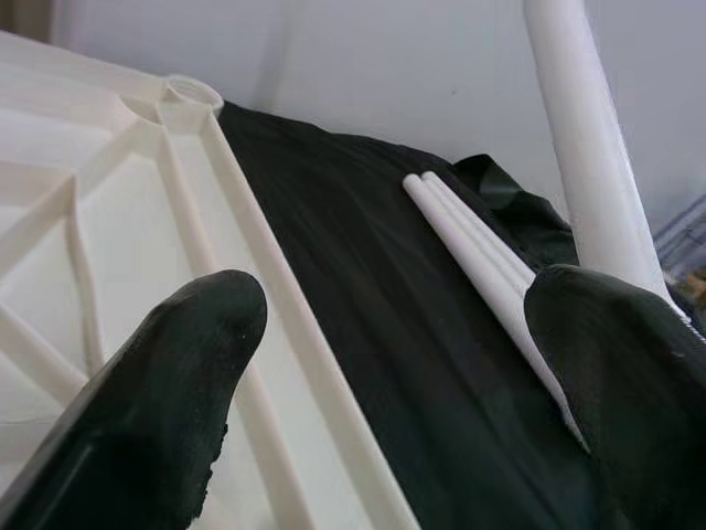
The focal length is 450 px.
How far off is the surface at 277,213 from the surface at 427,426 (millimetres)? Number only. 226
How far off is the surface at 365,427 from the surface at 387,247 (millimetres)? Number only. 247
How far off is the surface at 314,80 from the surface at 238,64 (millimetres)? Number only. 107
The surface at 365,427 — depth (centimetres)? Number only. 25.0
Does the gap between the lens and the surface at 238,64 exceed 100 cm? No.
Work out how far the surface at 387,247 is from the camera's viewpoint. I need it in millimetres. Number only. 470
